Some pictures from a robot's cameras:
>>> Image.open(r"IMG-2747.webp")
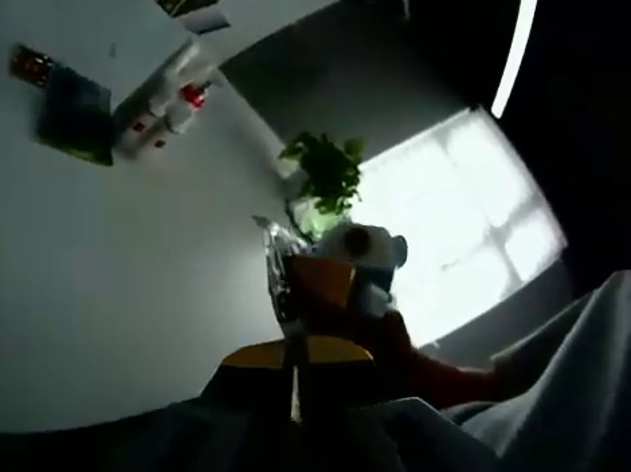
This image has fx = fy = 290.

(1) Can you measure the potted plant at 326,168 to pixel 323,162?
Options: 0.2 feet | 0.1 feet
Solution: 0.1 feet
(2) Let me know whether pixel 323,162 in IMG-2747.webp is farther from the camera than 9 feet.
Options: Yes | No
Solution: No
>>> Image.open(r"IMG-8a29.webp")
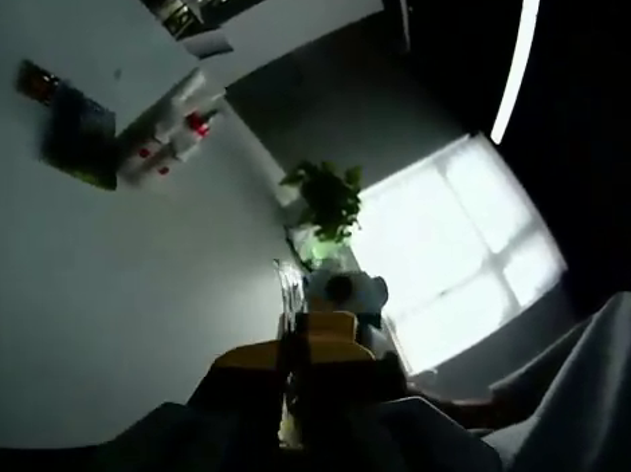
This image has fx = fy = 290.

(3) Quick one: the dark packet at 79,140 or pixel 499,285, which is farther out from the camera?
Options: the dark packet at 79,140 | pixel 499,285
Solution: pixel 499,285
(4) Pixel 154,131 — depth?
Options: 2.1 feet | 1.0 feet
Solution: 1.0 feet
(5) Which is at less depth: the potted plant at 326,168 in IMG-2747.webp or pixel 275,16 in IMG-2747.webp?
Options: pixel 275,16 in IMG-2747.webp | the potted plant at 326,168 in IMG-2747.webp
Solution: the potted plant at 326,168 in IMG-2747.webp
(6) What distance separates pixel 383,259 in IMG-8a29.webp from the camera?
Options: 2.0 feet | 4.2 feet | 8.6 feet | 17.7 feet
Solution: 8.6 feet
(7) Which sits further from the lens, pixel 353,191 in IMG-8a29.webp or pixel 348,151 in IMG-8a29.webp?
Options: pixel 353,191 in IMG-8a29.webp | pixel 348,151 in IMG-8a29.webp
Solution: pixel 348,151 in IMG-8a29.webp
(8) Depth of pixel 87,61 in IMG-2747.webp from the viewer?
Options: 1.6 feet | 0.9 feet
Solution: 0.9 feet
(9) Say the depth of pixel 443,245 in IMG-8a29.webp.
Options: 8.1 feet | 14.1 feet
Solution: 8.1 feet
